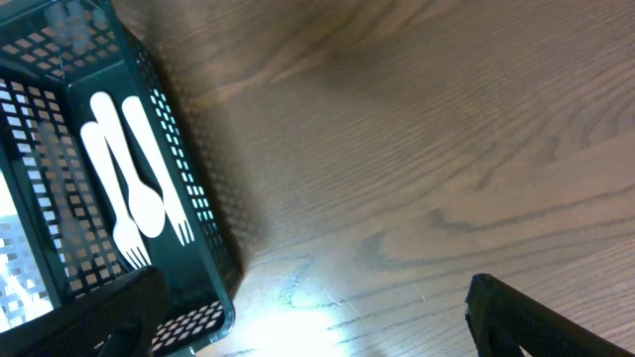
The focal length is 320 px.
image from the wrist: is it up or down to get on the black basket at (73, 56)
Go up to aim at the black basket at (73, 56).
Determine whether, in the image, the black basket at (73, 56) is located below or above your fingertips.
The black basket at (73, 56) appears above the fingertips in the image.
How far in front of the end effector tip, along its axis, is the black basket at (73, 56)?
Estimated 24.9 cm.
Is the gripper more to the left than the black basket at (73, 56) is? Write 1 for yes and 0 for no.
0
